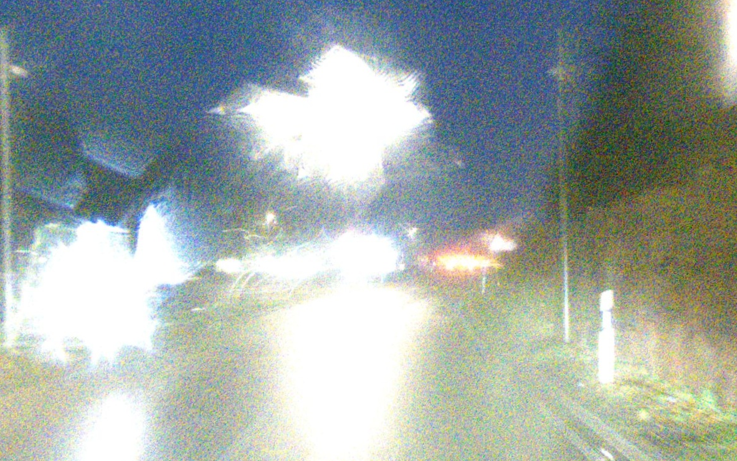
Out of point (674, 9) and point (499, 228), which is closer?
point (674, 9)

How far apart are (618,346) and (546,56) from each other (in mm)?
6119

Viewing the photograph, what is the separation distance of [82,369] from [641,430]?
826 centimetres

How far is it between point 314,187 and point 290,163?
1764mm

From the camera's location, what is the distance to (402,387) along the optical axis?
12230 millimetres

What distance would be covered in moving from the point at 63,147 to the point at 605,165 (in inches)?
1455

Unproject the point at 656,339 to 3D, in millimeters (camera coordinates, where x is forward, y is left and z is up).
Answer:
(11339, -3282, -1185)

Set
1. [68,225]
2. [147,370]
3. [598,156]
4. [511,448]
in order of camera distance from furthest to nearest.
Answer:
[68,225], [598,156], [147,370], [511,448]

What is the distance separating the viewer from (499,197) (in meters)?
52.9

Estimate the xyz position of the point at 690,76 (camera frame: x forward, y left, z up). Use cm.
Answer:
(729, -235, 107)

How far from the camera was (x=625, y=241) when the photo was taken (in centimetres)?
1371

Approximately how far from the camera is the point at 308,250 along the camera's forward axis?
175ft

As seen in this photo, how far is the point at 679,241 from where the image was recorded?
10904 millimetres

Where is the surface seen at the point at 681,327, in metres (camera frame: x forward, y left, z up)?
(10.49, -3.30, -0.98)

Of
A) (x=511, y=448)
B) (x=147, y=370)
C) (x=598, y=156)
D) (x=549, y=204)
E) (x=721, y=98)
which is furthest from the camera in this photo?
(x=549, y=204)

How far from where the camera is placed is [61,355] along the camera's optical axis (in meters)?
14.3

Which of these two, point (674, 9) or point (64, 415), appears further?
point (64, 415)

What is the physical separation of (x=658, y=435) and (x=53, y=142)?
56.2 metres

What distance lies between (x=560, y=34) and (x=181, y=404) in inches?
344

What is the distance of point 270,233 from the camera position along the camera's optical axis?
53.3 m

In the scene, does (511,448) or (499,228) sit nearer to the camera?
(511,448)

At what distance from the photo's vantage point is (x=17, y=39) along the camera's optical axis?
16.8m

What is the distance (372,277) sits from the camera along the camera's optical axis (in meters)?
53.4
